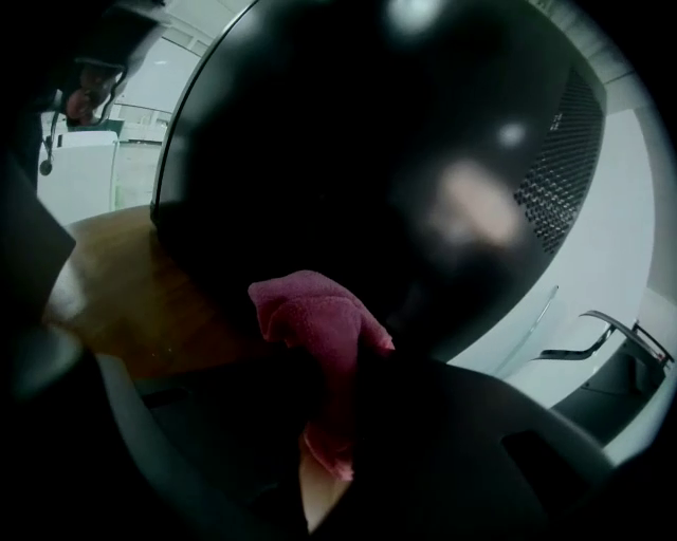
### What distance separates the surface at <349, 332> from the camera in centimeters?
The range from the camera to the surface at <349, 332> is 9.5 centimetres.

### How far apart are the surface at <332, 347> and the surface at <312, 348> in real space, point to point in centimeters?
Between the surface at <332, 347> and the surface at <312, 348>, the distance is 1.2 centimetres.

### How far into the scene is the surface at <312, 348>, counting from the camera in centimeters?
The depth of the surface at <312, 348> is 8.8 centimetres.

### Is the surface at <337, 340> less than 4 centimetres out from the lens?
no

### Give the depth of the surface at <332, 366> relative to the camera. (in centimeters)
The distance between the lens and the surface at <332, 366> is 8.6 centimetres.

### Give me the depth of the surface at <332, 347>. (in centimeters)
The camera is separated from the surface at <332, 347> by 8.9 centimetres.

### If I drew a straight line from the surface at <337, 340> to the surface at <332, 366>, how long would it be in centimeters?
Between the surface at <337, 340> and the surface at <332, 366>, the distance is 1.5 centimetres.

